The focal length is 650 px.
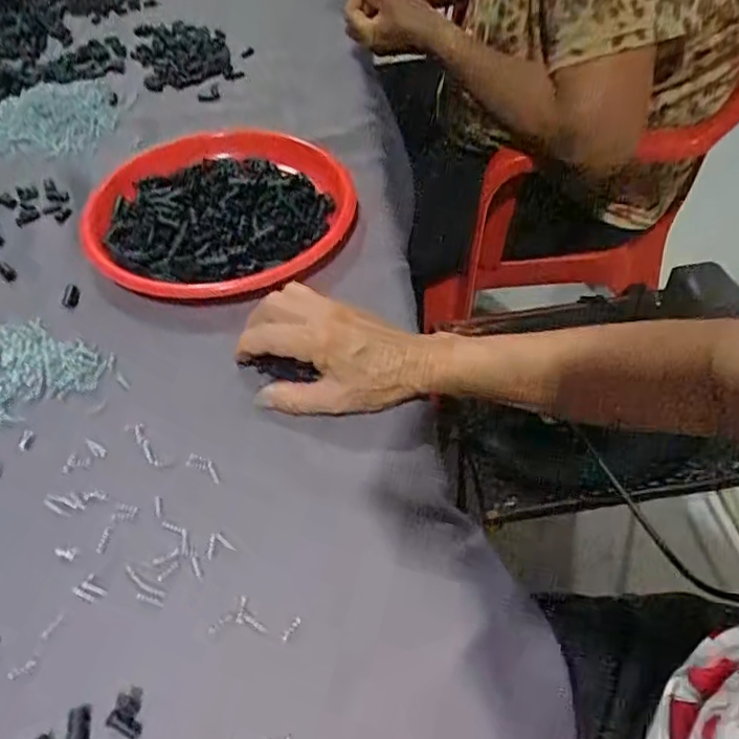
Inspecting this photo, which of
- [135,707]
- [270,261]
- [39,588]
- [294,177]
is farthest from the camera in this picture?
[294,177]

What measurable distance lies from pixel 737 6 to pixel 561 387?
408 millimetres

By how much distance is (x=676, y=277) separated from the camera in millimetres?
675

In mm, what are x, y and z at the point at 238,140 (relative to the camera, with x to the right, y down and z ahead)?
(-121, -210, 594)

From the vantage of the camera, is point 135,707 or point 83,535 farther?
point 83,535

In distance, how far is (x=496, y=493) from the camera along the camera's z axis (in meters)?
0.576

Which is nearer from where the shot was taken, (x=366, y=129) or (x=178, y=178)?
(x=178, y=178)

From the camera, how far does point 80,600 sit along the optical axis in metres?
0.353

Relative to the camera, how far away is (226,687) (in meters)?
0.321

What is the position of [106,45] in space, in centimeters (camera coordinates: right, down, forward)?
(-32.0, -39.4, 78.8)

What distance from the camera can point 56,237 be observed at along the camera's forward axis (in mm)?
558

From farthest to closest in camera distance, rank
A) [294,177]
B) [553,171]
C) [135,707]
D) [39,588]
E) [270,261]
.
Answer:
[553,171]
[294,177]
[270,261]
[39,588]
[135,707]

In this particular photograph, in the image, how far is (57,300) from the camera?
50.8 cm

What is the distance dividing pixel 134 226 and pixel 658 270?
631mm

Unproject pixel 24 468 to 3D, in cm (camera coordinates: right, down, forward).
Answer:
(-21.8, 6.2, 40.8)

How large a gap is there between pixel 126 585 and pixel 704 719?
322 millimetres

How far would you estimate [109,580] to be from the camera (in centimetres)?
36.0

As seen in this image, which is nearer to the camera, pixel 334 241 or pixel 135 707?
pixel 135 707

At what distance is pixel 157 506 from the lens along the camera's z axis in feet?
1.280

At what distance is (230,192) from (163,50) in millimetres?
347

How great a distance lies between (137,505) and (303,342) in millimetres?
141

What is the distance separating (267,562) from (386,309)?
238mm

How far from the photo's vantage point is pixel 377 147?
2.051 feet
